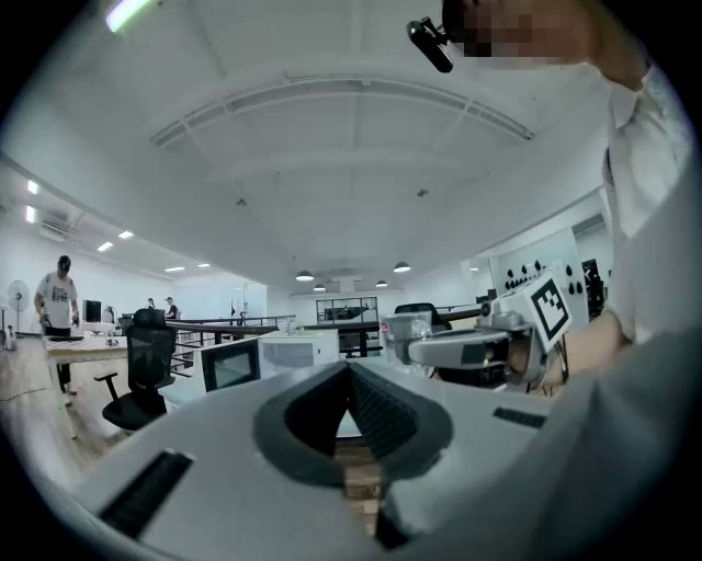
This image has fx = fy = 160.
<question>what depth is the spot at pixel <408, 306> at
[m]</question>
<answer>1.242</answer>
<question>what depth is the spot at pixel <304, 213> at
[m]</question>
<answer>3.947</answer>
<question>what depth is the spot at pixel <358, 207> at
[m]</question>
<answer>3.986</answer>
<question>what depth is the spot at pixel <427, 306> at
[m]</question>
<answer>1.191</answer>
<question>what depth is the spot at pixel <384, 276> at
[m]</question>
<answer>8.296</answer>
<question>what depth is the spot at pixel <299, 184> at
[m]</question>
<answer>3.053</answer>
